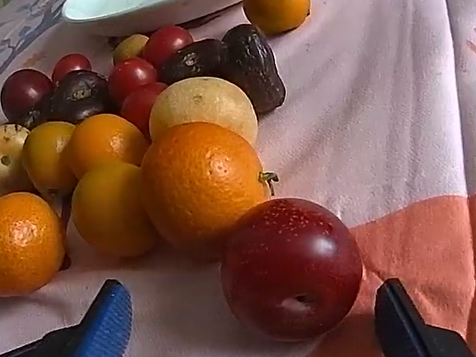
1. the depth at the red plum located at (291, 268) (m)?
Approximately 0.11 meters.
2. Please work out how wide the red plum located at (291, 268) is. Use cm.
Close to 4 centimeters.
